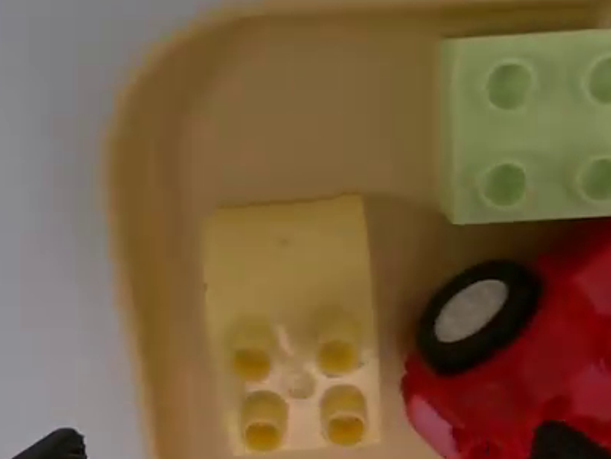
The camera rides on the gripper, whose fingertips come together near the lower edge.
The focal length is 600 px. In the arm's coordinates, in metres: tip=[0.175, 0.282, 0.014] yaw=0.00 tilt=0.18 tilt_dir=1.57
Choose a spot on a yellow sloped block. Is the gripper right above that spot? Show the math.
Yellow sloped block: pixel (294, 325)
Where the gripper would land: (309, 395)
Offset right in the picture ≈ -0.003 m
Offset up in the picture ≈ 0.014 m
Picture right, in the arm's axes = (cos(yaw), sin(yaw)) = (cos(0.00), sin(0.00)) = (1.000, 0.000)
Picture up, in the arm's axes = (-sin(yaw), cos(yaw)) = (0.000, 1.000)
Move = offset right × picture right + offset up × picture up = -0.003 × (1.000, 0.000) + 0.014 × (0.000, 1.000) = (-0.003, 0.014) m
Target = tip + move = (0.175, 0.282) + (-0.003, 0.014) = (0.172, 0.296) m
Distance to move = √((-0.003)² + 0.014²) = 0.014 m
Lined up (within 0.02 m)? 0.014 < 0.02, so yes
